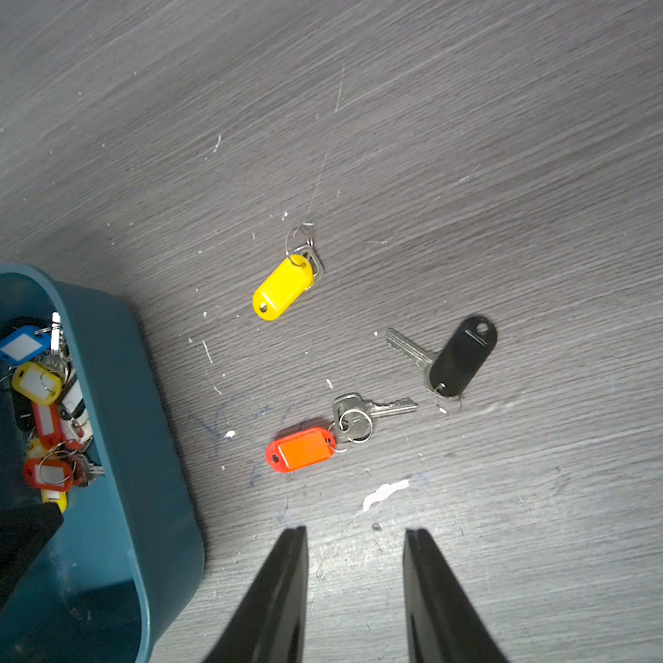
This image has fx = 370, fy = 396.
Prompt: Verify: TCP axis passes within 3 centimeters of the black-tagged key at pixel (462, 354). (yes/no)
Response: No.

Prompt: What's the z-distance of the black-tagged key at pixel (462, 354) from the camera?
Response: 21.7 centimeters.

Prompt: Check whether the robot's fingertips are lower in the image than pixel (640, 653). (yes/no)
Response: No.

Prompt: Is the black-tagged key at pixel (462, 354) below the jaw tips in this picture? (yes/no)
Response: No.

